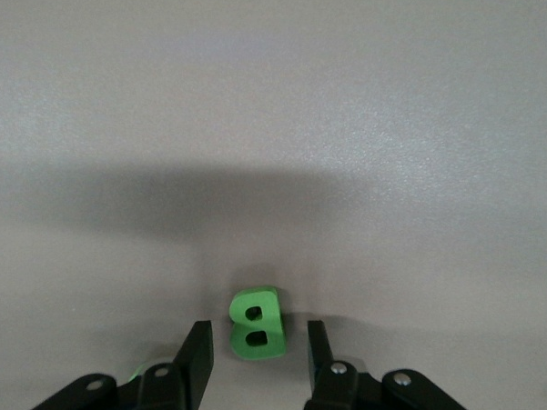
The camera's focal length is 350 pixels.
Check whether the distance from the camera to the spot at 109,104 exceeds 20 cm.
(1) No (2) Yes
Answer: 1
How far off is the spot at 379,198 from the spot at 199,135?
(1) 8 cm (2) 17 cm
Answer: 1
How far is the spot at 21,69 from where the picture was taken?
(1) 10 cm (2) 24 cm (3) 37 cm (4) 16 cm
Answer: 4
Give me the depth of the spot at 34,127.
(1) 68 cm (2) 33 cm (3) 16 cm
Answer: 3
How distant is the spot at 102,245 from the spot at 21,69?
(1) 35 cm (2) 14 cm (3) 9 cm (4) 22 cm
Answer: 3
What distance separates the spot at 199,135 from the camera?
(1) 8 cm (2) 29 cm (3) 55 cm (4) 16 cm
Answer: 4
